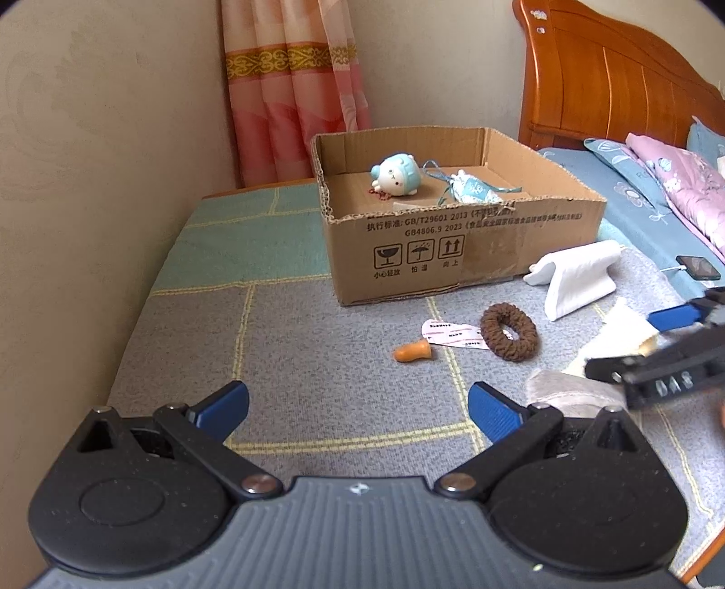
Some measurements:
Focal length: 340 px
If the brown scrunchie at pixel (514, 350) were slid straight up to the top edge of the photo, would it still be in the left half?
No.
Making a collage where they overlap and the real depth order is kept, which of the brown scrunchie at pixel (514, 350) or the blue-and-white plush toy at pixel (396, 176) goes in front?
The brown scrunchie.
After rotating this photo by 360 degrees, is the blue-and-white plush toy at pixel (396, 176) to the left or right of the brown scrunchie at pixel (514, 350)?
Left.
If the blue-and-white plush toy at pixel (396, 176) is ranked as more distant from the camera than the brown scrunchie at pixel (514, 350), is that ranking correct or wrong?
Correct.
